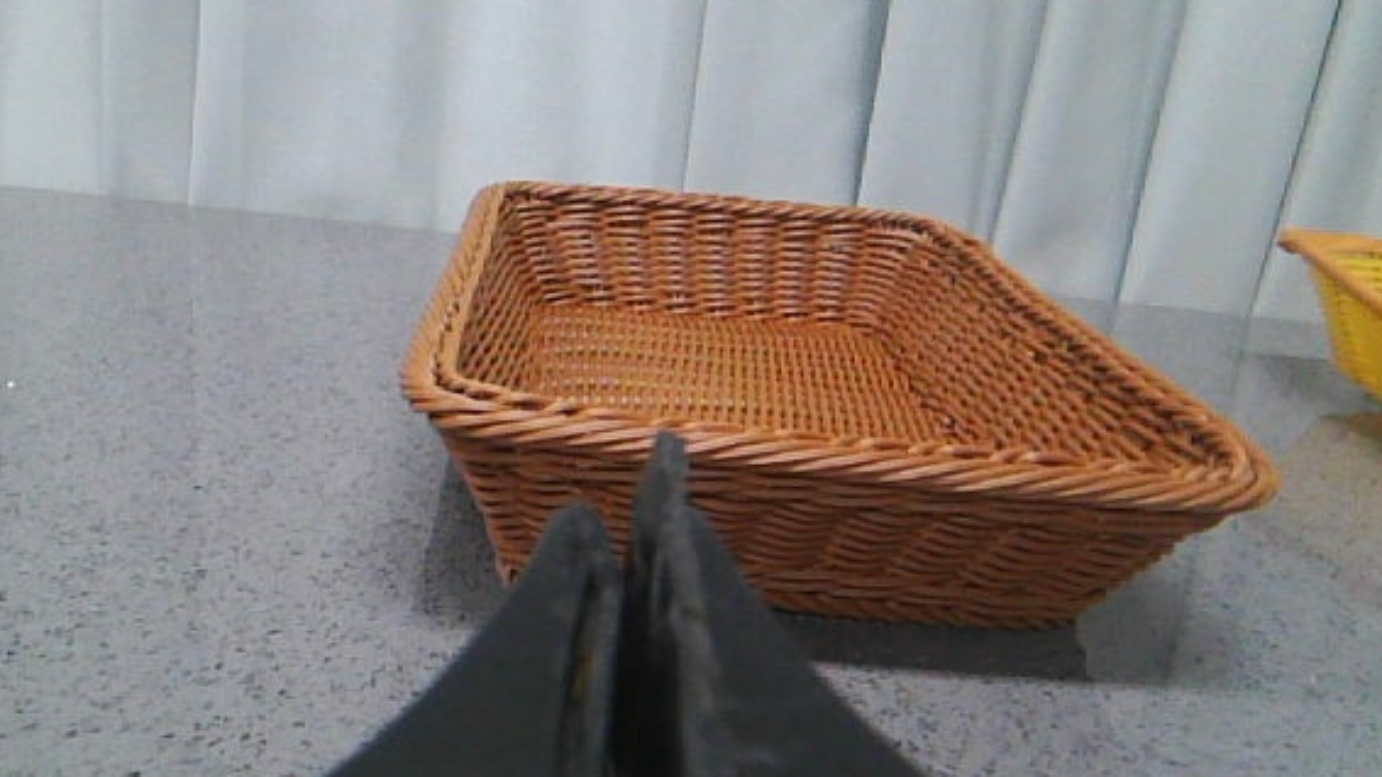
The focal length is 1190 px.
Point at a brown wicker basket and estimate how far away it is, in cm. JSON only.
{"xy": [850, 399], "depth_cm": 51.5}
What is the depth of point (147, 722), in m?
0.28
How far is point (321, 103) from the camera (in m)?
0.76
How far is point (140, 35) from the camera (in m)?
0.74
